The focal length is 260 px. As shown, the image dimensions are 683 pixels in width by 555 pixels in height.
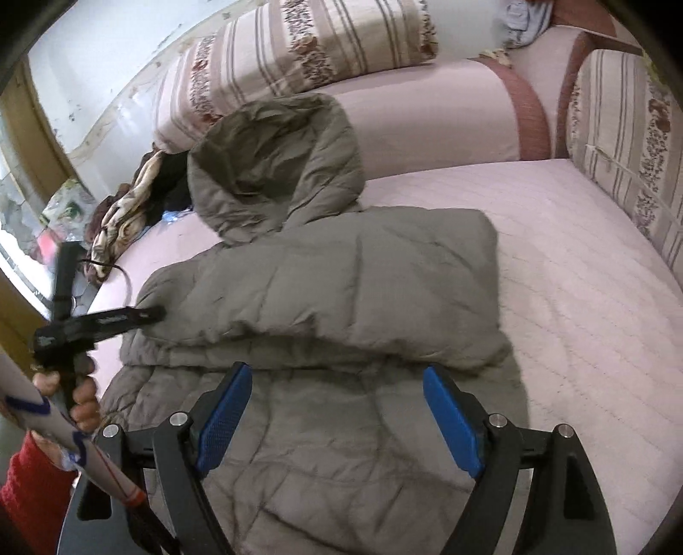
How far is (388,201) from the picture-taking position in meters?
0.411

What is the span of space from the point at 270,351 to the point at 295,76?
550 millimetres

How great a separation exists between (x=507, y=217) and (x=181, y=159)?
2.765ft

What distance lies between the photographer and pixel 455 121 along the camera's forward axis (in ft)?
1.277

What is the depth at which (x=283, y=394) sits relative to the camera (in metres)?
0.212

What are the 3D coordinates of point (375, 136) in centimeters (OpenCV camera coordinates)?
(7.4, -30.7, 43.7)

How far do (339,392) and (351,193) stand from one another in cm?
26.9

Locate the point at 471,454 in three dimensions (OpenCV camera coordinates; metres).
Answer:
(0.041, 0.049, 0.061)

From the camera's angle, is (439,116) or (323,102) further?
(439,116)

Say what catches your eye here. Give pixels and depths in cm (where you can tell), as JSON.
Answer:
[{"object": "pink bolster", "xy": [427, 115], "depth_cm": 39.6}, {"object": "striped cushion", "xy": [631, 162]}, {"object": "grey-green hooded puffer jacket", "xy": [341, 278], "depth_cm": 19.5}, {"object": "pink bed", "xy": [576, 299]}]

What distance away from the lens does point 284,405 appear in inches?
7.98

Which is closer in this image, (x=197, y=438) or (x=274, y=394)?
(x=197, y=438)

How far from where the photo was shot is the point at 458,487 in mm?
114

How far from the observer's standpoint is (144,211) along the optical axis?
0.688 m

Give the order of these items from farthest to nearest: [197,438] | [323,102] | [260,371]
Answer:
[323,102]
[260,371]
[197,438]

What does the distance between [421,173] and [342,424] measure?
0.461 metres

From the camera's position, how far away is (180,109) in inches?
17.45

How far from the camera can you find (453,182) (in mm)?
398
